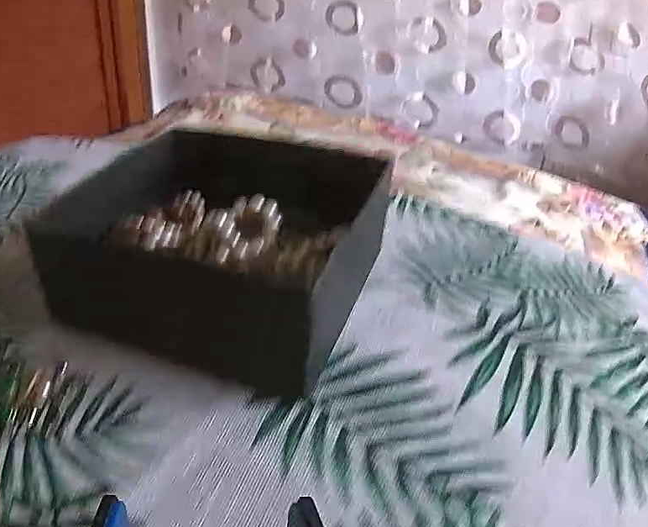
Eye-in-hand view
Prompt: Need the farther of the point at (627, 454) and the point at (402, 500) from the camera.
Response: That would be the point at (627, 454).

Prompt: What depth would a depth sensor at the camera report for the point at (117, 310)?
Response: I'd say 7.7 inches.

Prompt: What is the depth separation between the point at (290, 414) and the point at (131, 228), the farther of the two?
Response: About 2.1 inches further away.

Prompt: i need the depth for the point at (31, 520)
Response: Around 5.3 inches.

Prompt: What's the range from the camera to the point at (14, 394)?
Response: Around 7.0 inches.

